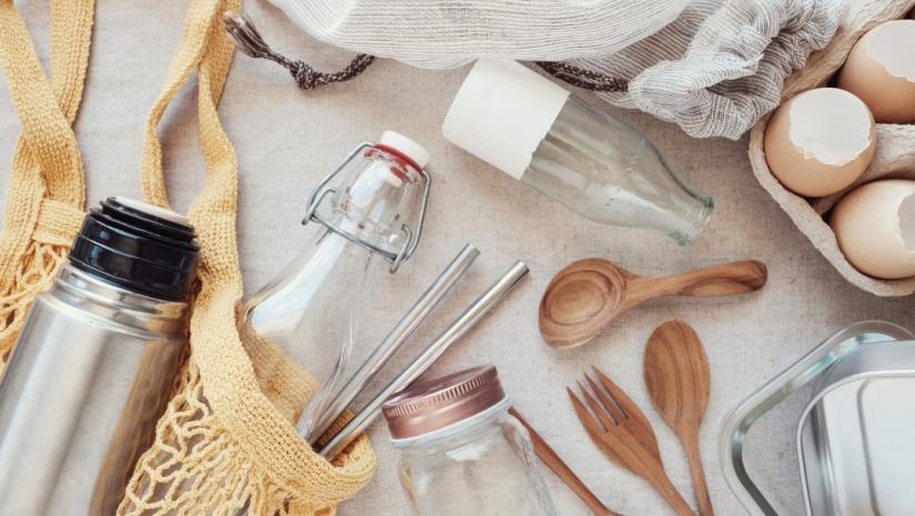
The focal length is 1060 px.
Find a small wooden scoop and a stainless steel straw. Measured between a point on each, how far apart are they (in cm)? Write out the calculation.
Small wooden scoop: pixel (626, 290), depth: about 53.5 cm
Stainless steel straw: pixel (427, 356), depth: about 53.2 cm
Difference across the image: about 10.5 cm
Depth difference = 53.5 - 53.2 = 0.3 cm
Straight-line distance = sqrt(difference across the image^2 + depth difference^2) = sqrt(10.5^2 + 0.3^2) = 10.5 cm
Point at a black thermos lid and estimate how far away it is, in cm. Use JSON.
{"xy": [138, 249], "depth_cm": 46.4}
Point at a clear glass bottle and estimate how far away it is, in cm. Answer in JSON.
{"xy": [343, 266], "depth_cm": 51.2}
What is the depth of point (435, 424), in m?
0.466
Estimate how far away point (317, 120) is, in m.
0.553
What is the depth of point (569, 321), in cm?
53.8
